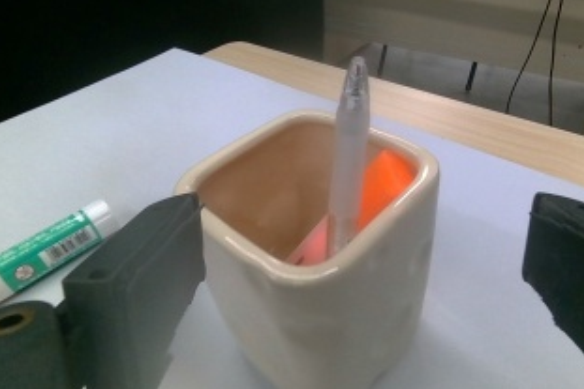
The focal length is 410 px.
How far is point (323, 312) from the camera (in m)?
0.125
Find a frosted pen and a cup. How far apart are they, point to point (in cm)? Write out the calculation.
Frosted pen: at (352, 126), depth ~ 13.1 cm
Cup: at (322, 320), depth ~ 12.7 cm
Gap in the image plane ~ 6.2 cm
Depth gap = 13.1 - 12.7 = 0.4 cm
Distance = sqrt(gap in the image plane**2 + depth gap**2) = sqrt(6.2**2 + 0.4**2) = 6.2 cm
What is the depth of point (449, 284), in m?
0.237
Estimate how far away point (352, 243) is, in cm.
12.4
